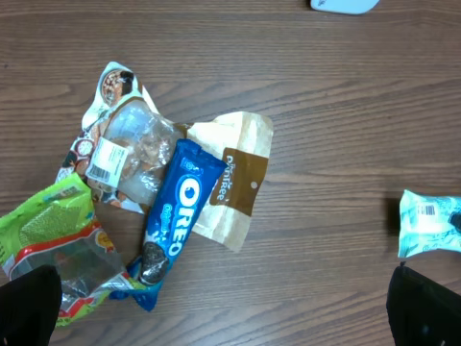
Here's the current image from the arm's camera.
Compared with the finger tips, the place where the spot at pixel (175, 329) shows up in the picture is lower.
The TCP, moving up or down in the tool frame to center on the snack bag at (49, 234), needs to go 118 mm down.
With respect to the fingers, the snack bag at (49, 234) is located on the left.
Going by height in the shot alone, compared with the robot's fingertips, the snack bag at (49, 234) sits higher.
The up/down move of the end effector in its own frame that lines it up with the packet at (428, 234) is 171 mm down.
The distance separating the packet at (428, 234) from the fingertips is 404 mm.
